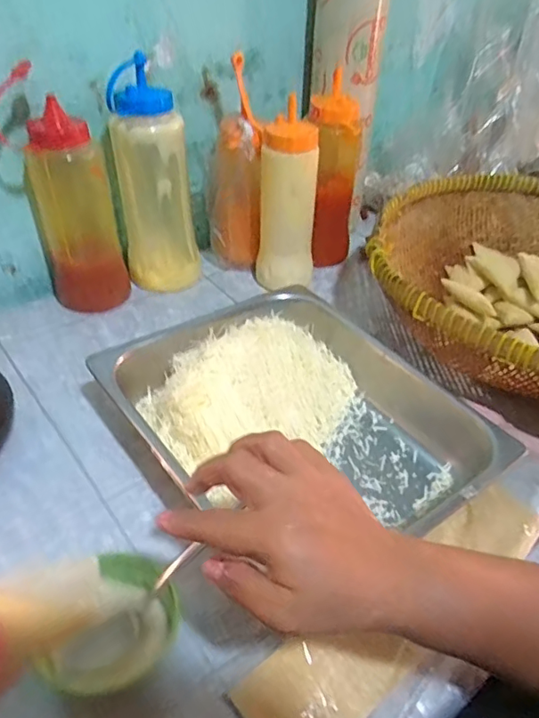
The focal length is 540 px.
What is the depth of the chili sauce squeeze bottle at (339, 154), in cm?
72.0
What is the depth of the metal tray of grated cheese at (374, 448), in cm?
51.2
